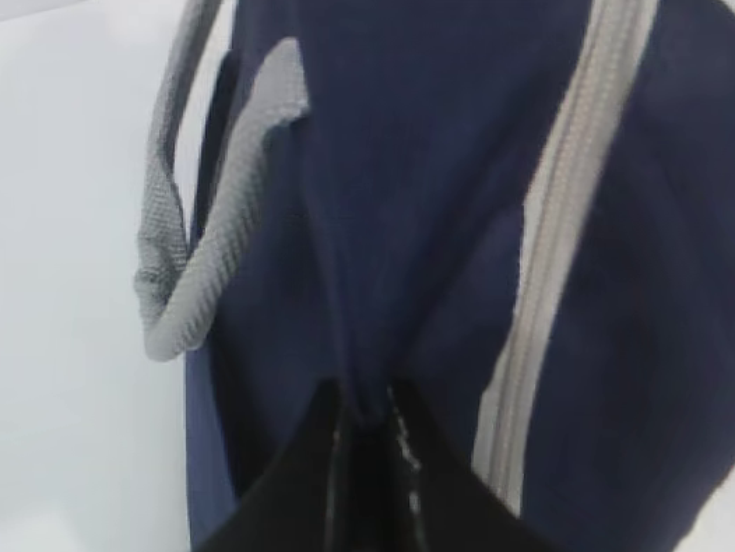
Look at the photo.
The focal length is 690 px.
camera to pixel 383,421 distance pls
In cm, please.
10.2 centimeters

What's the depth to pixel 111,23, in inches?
17.3 inches

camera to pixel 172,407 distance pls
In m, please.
0.291 meters

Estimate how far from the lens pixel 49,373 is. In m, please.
0.292 meters

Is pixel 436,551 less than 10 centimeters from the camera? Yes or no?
Yes

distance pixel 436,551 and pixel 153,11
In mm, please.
458 millimeters

